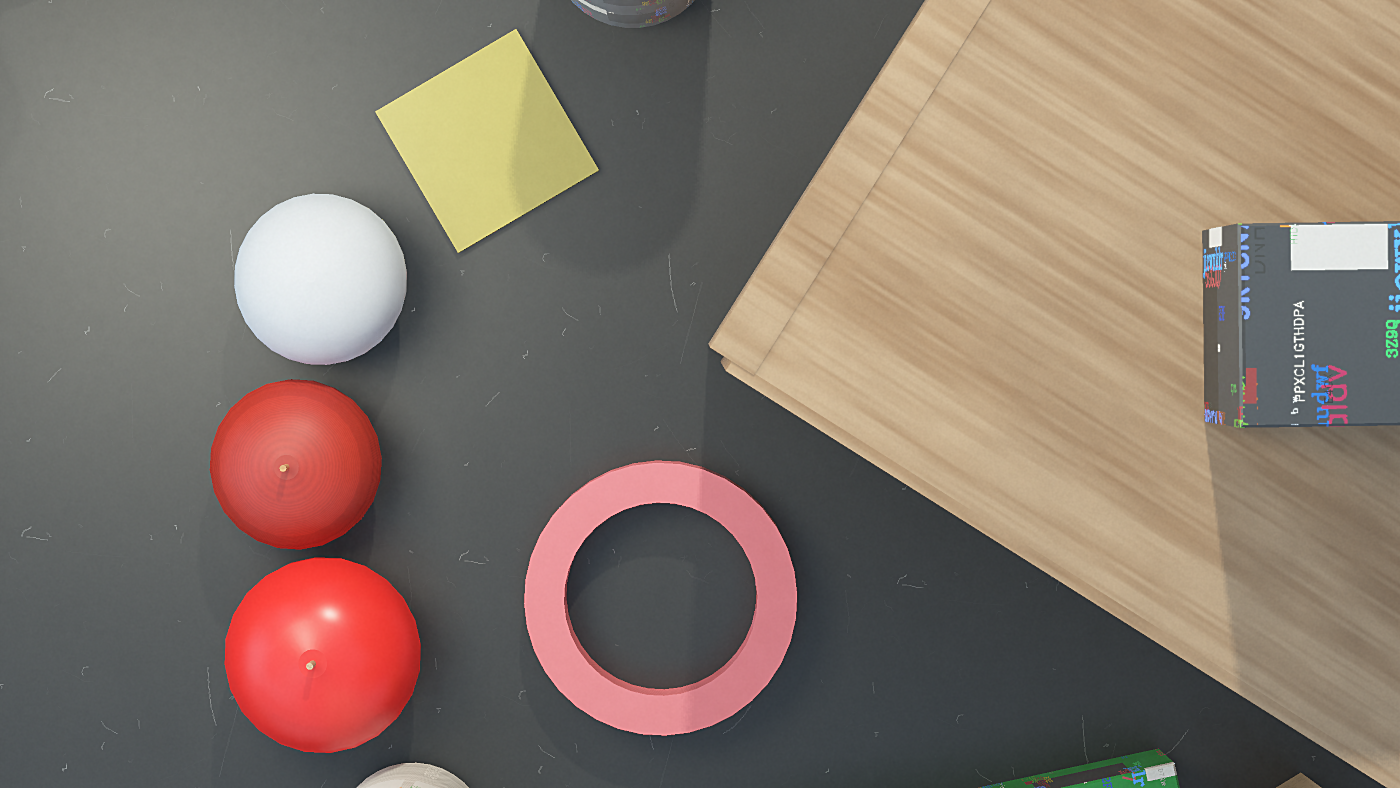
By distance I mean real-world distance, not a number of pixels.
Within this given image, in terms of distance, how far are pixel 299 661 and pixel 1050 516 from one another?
36.0cm

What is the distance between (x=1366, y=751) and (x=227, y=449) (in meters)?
0.472

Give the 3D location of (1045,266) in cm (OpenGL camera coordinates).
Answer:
(10.6, 3.9, -103.1)

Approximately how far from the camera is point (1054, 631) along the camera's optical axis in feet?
4.407

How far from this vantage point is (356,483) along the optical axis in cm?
129.2

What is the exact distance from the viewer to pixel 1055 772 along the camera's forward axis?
4.394ft

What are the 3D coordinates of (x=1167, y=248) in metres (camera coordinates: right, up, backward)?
(0.143, 0.045, -1.031)

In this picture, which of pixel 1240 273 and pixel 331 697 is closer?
pixel 1240 273

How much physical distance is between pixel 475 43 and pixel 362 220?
97 mm

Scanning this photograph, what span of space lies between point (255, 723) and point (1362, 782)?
44.0cm

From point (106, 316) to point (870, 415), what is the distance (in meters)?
0.425

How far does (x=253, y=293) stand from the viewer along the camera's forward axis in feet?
4.213

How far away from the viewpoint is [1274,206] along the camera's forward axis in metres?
1.031

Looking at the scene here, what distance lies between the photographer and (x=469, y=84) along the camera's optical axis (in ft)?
4.382

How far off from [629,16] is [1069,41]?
0.294 meters

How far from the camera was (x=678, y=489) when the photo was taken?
1318 mm

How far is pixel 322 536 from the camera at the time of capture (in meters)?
1.298

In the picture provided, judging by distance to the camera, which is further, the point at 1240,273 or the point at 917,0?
the point at 917,0

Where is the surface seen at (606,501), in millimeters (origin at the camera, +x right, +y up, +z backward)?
(-37, -42, -1318)

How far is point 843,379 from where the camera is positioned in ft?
3.385
